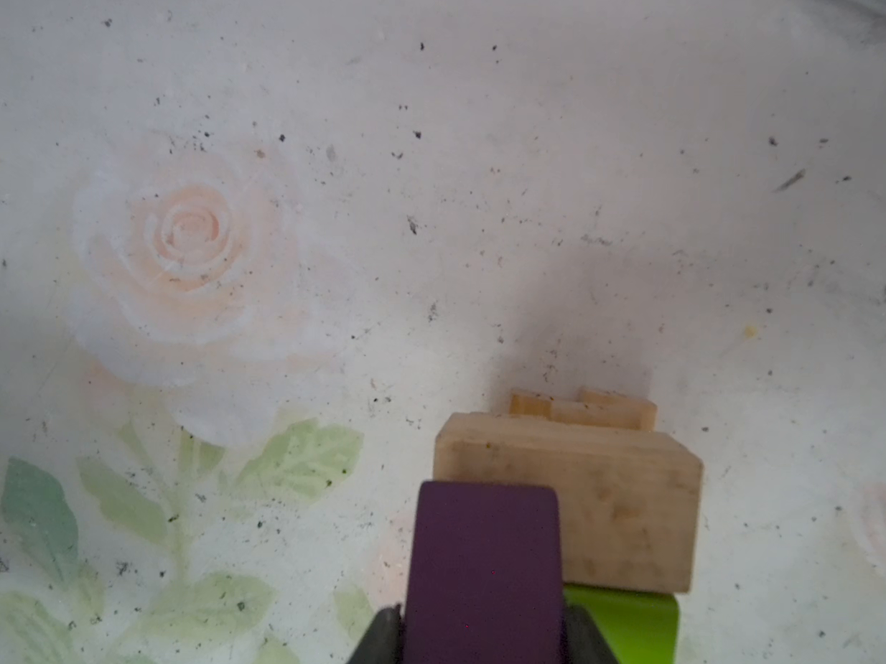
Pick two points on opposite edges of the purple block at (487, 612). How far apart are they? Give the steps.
Actual size: about 2.8 cm
Edge pixels: (405, 608), (562, 617)
Size in pixels = sqrt((562 - 405)^2 + (617 - 608)^2) = 157 px
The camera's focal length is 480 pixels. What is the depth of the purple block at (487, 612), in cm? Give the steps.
Depth = focal length * actual size / size in pixels = 480 * 2.8 / 157 = 8.6 cm
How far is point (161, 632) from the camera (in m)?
0.200
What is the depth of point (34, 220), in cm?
19.1
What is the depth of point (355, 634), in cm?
19.3
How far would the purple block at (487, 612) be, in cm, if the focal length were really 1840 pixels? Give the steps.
Depth = focal length * actual size / size in pixels = 1840 * 2.8 / 157 = 32.8 cm
